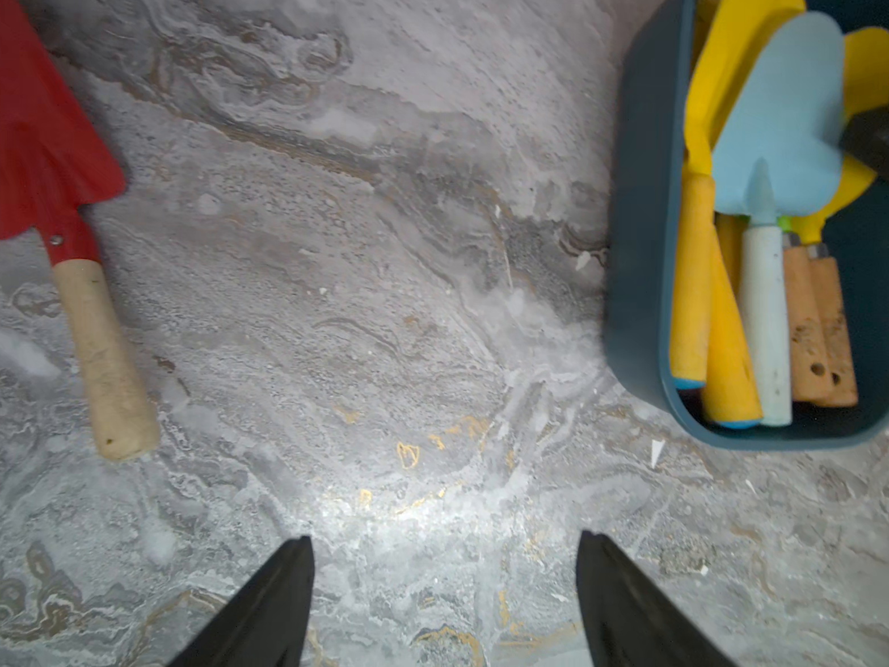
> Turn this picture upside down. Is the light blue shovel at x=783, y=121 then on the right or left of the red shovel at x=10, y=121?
left
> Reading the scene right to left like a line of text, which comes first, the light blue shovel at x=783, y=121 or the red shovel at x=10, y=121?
the light blue shovel
